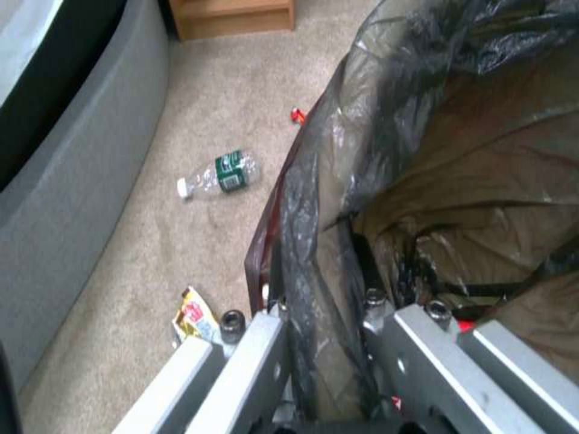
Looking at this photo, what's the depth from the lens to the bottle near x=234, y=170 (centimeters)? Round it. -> 67 cm.
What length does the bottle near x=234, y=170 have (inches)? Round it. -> 7 in.
